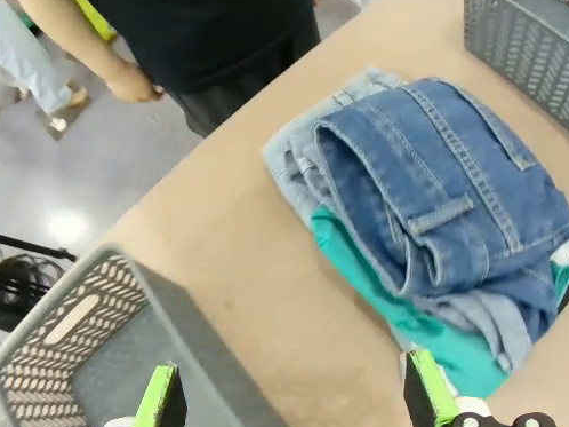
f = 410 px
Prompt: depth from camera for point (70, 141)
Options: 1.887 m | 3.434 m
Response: 1.887 m

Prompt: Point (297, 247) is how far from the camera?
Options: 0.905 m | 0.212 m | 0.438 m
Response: 0.438 m

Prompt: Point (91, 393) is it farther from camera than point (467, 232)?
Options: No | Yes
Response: Yes

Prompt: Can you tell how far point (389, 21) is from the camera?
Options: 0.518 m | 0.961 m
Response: 0.518 m

